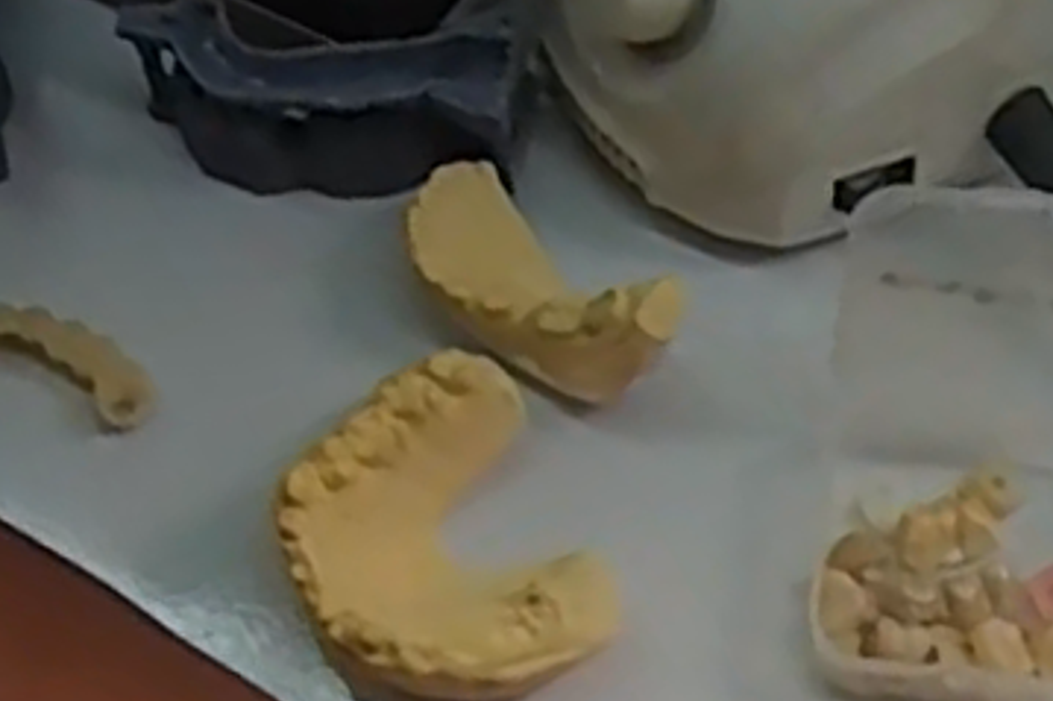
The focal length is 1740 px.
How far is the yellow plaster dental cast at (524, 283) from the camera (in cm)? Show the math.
Opposite edges: (405, 209), (652, 364)
True span ≈ 6.0 cm
Span in pixels = √((652 - 405)² + (364 - 209)²) = 292 px
Distance = focal length × true span / span in pixels = 1740 × 6.0 / 292 = 35.8 cm
